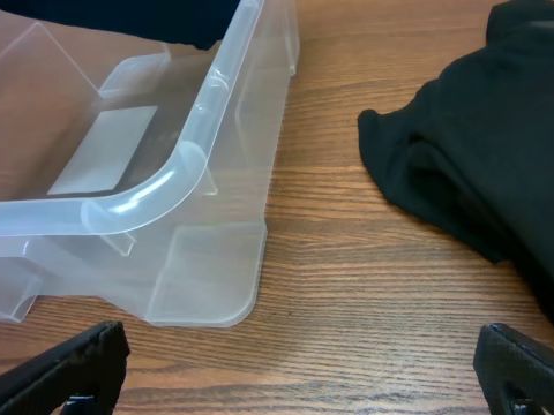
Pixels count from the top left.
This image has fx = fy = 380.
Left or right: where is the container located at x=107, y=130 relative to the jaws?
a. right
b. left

b

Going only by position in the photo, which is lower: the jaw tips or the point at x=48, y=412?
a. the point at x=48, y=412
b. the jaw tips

a

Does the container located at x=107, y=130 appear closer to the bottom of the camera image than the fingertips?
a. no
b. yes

a

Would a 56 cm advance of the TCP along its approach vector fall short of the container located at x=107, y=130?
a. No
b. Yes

a

